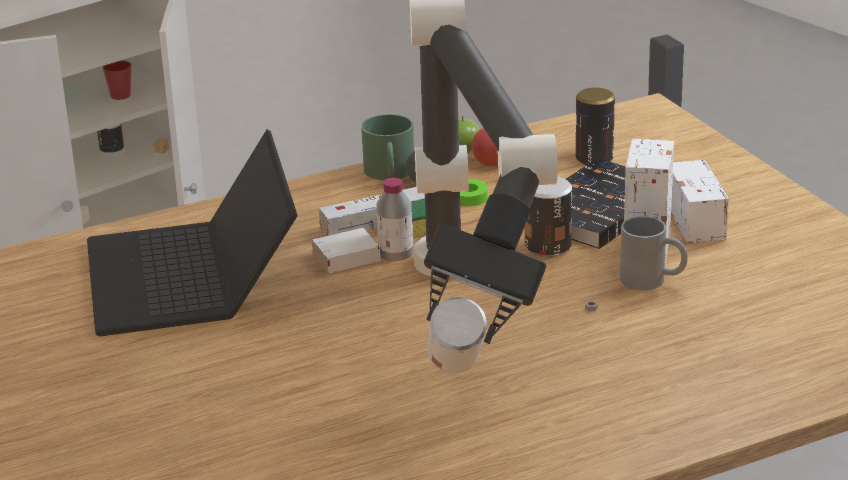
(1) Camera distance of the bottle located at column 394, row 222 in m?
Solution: ~2.74 m.
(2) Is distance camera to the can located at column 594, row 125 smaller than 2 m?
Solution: No.
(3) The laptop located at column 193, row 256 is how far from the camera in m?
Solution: ~2.78 m.
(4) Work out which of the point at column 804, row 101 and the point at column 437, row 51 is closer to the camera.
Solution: The point at column 437, row 51.
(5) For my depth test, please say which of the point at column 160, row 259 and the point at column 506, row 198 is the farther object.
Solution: The point at column 160, row 259.
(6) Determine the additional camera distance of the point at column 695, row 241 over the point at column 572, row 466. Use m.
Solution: ~0.51 m.
